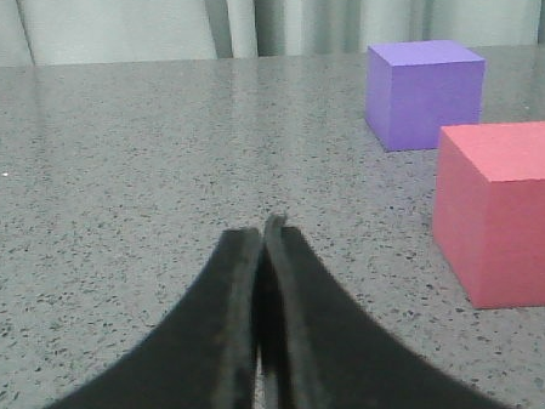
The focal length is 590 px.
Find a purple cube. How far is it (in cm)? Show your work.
Location: (425, 92)
Opposite edges: (365, 95), (482, 95)
Size in pixels = 482 - 365 = 117 px
Physical size: about 8.2 cm
Distance from the camera = focal length * physical size / size in pixels = 590 * 8.2 / 117 = 41.4 cm
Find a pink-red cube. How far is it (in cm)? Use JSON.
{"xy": [531, 210], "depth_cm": 22.9}
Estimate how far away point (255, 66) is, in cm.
60.9
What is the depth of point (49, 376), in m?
0.217
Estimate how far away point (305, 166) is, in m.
0.377
